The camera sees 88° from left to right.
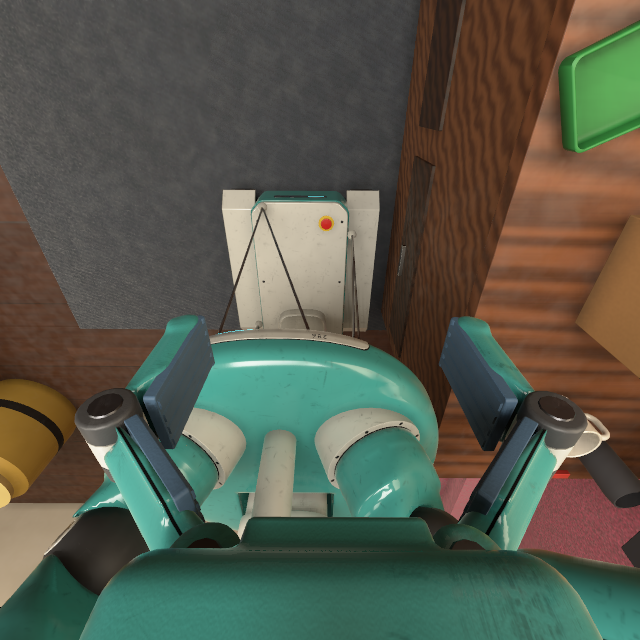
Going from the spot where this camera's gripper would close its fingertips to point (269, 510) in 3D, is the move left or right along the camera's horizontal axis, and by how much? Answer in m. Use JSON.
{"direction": "left", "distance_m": 0.066}

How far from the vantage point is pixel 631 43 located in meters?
0.350

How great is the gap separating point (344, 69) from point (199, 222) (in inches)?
27.15

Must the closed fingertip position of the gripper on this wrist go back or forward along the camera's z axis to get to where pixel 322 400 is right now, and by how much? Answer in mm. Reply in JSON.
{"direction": "forward", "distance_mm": 340}

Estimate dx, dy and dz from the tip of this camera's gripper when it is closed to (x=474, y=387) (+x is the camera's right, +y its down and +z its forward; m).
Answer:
(0.049, 0.015, -0.027)

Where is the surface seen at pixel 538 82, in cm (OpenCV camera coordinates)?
(25.9, -28.2, 38.9)

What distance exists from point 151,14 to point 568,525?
205.7 cm

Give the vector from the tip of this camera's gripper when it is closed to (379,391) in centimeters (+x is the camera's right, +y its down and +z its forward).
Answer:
(8.2, 9.5, 33.4)

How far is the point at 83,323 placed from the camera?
4.824 ft

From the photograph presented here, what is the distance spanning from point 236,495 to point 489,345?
0.636m

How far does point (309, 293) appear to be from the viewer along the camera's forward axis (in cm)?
113.5

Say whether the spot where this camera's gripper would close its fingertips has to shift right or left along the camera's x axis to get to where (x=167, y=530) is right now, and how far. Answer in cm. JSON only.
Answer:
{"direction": "left", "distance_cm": 3.5}

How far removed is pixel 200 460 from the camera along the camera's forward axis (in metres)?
0.451

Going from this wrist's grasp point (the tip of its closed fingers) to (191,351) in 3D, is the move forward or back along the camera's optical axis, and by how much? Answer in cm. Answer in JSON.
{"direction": "back", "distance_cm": 2.1}

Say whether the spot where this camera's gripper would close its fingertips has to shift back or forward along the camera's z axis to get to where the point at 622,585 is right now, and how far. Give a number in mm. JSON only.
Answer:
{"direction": "forward", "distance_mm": 116}

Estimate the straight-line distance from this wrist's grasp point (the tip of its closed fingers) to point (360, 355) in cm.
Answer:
34.4

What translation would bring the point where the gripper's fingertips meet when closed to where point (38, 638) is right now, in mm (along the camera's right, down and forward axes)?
(-229, 247, 126)

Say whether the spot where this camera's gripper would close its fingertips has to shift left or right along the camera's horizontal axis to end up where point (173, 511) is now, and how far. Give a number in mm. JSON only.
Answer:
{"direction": "left", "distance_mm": 35}

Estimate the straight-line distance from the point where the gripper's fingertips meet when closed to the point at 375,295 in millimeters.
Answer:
1278

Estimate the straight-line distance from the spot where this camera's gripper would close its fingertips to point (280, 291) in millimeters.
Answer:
1010
